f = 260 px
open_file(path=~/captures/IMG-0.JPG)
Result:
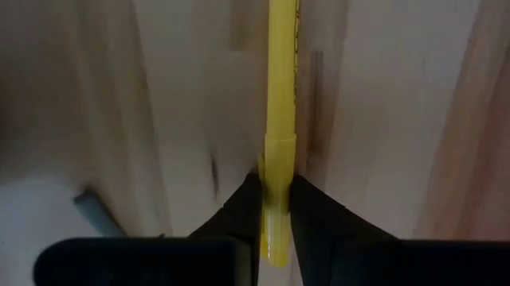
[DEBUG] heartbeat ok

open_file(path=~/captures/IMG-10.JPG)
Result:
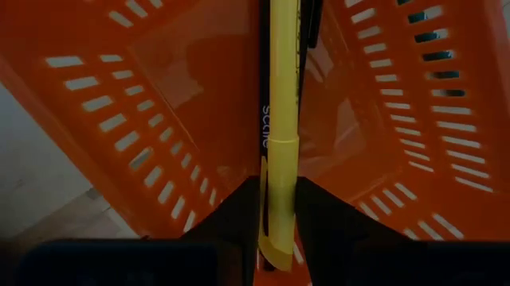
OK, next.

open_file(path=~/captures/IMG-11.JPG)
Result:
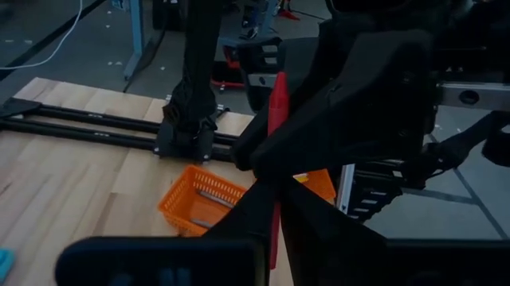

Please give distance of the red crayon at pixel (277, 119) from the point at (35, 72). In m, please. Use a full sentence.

The 3D distance between the red crayon at pixel (277, 119) and the point at (35, 72) comes to 2.492 metres.

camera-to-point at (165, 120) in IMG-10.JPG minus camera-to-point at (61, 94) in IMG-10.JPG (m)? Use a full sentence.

With the point at (61, 94) in IMG-10.JPG set to zero depth, the point at (165, 120) in IMG-10.JPG sits at 0.041 metres.

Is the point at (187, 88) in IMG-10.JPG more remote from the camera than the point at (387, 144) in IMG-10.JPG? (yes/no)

No.

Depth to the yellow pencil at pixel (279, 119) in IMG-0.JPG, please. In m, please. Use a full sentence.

The image puts the yellow pencil at pixel (279, 119) in IMG-0.JPG at a depth of 0.088 metres.

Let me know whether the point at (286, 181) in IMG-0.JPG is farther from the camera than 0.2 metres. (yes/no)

No.

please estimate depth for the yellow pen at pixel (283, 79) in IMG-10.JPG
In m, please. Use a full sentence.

The distance from the camera to the yellow pen at pixel (283, 79) in IMG-10.JPG is 0.082 metres.

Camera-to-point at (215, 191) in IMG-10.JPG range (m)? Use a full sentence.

Judging by eye, the point at (215, 191) in IMG-10.JPG is 0.125 metres from the camera.

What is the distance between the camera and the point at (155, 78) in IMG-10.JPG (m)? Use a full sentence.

The camera is separated from the point at (155, 78) in IMG-10.JPG by 0.111 metres.

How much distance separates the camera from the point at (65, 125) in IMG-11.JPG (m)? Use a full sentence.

The depth of the point at (65, 125) in IMG-11.JPG is 0.554 metres.

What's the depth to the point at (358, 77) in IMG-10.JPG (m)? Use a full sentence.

Along the camera's viewing axis, the point at (358, 77) in IMG-10.JPG is 0.124 metres out.

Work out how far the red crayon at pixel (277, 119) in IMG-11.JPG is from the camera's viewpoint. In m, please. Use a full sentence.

The distance from the camera to the red crayon at pixel (277, 119) in IMG-11.JPG is 0.111 metres.

